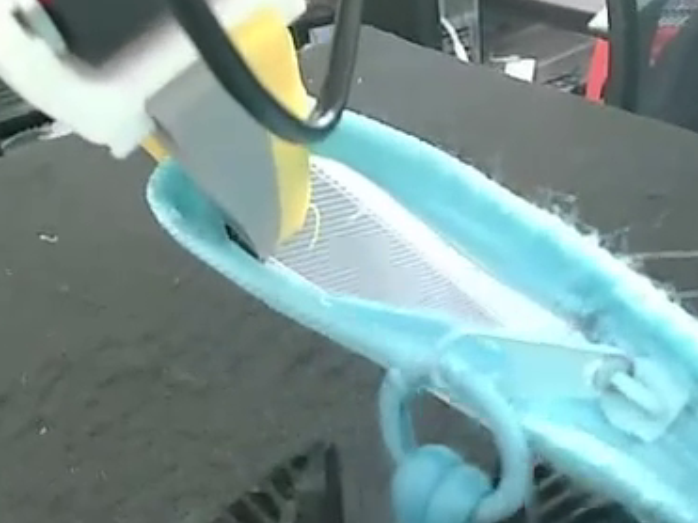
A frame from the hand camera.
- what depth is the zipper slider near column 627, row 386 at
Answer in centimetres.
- approximately 13 centimetres
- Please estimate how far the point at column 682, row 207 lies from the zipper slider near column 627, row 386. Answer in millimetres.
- approximately 320 millimetres
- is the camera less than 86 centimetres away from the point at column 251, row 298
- yes
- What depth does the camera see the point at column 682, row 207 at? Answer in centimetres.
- approximately 42 centimetres
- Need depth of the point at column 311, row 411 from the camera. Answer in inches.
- approximately 14 inches
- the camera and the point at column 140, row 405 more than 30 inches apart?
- no
